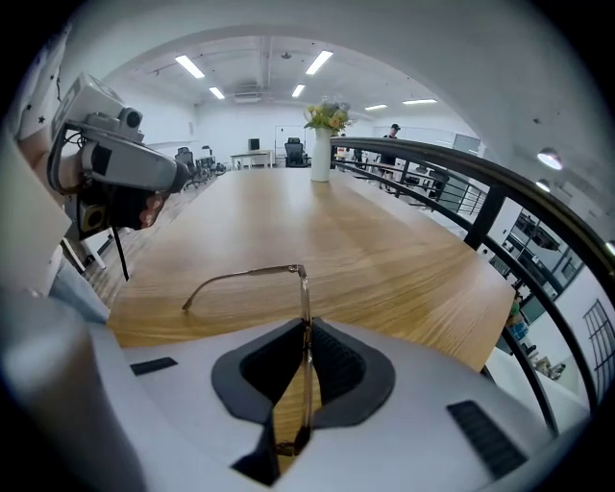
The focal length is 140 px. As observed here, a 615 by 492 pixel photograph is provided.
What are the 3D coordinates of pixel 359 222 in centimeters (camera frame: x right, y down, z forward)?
(12.4, -6.0, 33.6)

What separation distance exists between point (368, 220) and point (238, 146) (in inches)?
251.14

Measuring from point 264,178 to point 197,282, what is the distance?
64.6cm

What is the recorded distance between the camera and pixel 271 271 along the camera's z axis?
20.1cm

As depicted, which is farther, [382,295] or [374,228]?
[374,228]

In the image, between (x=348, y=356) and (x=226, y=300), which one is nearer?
(x=348, y=356)

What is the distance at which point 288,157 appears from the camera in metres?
3.50

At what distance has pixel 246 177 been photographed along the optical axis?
27.27 inches

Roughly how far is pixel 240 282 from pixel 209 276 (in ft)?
0.18

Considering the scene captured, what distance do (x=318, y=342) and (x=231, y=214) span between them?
0.35 metres

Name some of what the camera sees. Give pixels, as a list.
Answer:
- glasses (302, 287)

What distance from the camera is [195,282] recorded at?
17.3 cm

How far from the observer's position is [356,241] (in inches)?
10.67

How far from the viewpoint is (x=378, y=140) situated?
0.69m

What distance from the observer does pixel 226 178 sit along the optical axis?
2.271ft

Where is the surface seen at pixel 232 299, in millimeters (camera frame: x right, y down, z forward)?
(-93, 64, 160)

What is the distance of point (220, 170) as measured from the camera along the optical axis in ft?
14.08

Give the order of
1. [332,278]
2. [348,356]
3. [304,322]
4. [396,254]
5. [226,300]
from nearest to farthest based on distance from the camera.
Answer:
[348,356] → [304,322] → [226,300] → [332,278] → [396,254]
